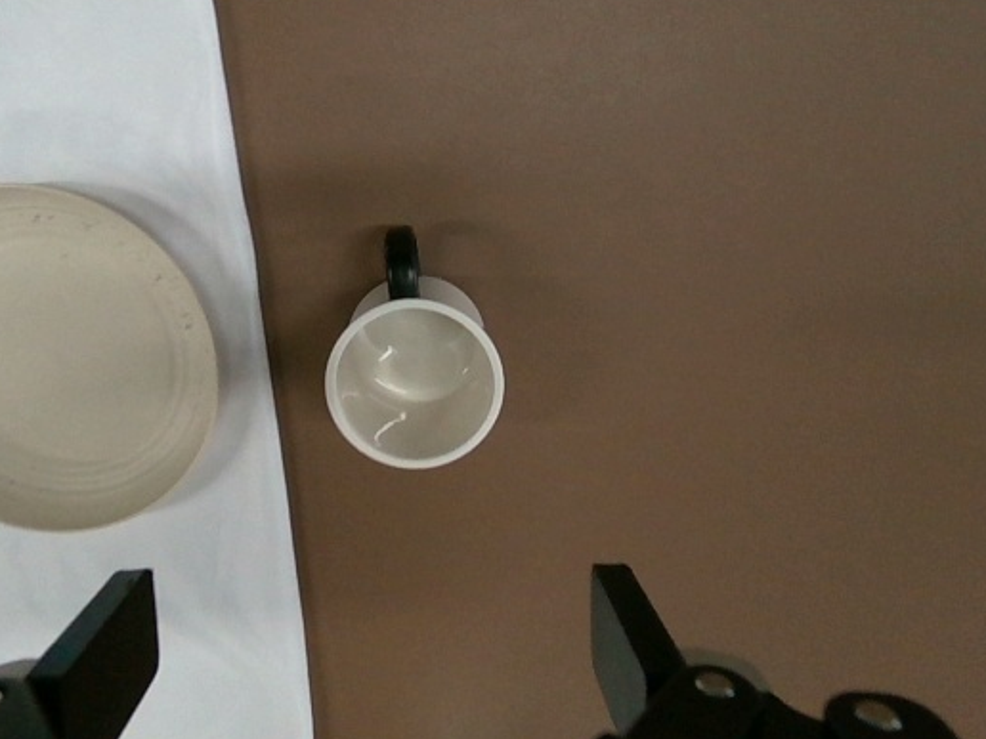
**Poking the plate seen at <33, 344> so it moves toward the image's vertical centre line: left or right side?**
left

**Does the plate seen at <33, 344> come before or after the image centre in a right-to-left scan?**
after

